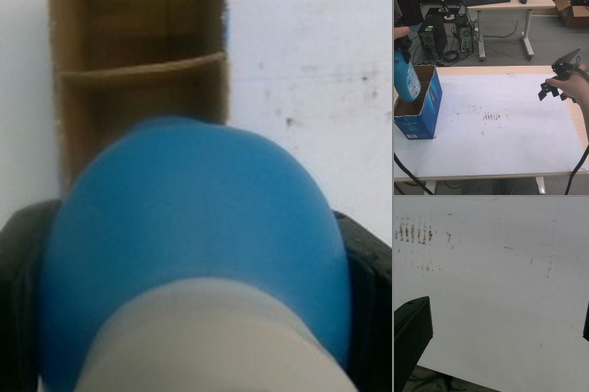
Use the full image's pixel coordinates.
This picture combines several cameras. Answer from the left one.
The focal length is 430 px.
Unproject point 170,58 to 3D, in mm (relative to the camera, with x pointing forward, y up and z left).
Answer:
(399, 126, 25)

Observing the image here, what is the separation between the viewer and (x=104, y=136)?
0.403 meters

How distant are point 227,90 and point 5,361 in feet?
0.677

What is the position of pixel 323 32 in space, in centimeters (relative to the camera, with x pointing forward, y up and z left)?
(41.2, 14.7, -11.3)

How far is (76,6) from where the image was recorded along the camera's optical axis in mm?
320

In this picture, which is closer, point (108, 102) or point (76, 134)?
point (76, 134)

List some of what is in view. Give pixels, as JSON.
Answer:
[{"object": "bottle", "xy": [197, 233]}]

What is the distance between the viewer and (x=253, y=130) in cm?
41.9

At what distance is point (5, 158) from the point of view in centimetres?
40.8

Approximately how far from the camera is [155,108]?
15.84 inches

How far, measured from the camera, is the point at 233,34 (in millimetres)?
405

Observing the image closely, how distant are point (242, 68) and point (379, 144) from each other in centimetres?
14.6

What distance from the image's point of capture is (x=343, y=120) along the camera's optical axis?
424 mm

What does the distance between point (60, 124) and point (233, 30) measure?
0.736 feet

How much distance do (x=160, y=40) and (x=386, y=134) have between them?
0.227m

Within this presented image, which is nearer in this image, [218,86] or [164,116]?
[218,86]

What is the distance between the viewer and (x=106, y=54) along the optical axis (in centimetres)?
39.2

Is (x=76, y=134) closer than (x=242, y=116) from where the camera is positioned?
Yes
